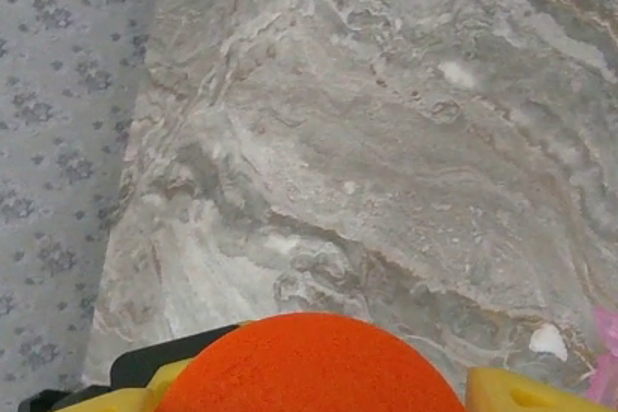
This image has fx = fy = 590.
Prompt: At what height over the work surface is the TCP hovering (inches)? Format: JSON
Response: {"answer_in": 10.5}

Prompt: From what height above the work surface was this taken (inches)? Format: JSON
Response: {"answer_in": 13.3}

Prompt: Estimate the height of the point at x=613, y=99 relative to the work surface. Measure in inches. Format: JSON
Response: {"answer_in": 0.0}

